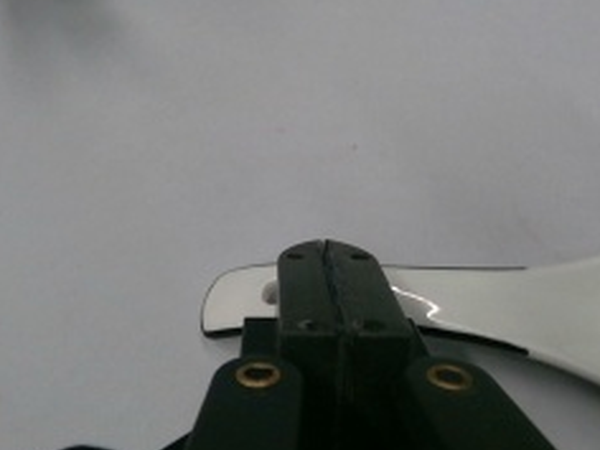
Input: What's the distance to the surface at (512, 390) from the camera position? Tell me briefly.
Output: The estimated depth of the surface at (512, 390) from the camera is 95 mm.
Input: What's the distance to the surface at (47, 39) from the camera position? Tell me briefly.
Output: The estimated depth of the surface at (47, 39) from the camera is 205 mm.
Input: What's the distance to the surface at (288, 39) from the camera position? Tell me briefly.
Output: The estimated depth of the surface at (288, 39) from the camera is 180 mm.
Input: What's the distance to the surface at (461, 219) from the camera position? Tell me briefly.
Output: The estimated depth of the surface at (461, 219) from the camera is 133 mm.
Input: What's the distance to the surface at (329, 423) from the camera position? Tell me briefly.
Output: The estimated depth of the surface at (329, 423) from the camera is 72 mm.
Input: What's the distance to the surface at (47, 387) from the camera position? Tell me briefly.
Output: The estimated depth of the surface at (47, 387) from the camera is 126 mm.
